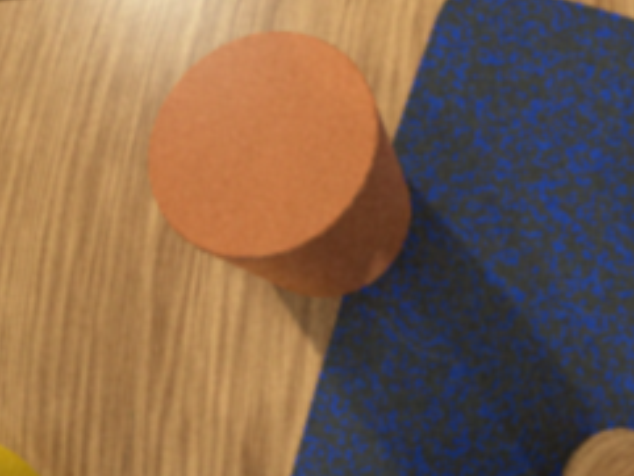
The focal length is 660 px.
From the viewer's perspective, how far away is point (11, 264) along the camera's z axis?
0.220 meters

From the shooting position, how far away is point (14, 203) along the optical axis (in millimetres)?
225

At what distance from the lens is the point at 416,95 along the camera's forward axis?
195 mm

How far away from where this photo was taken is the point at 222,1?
0.220 metres

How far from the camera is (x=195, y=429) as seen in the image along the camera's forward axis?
0.191 m

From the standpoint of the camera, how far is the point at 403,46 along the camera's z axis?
0.657 ft
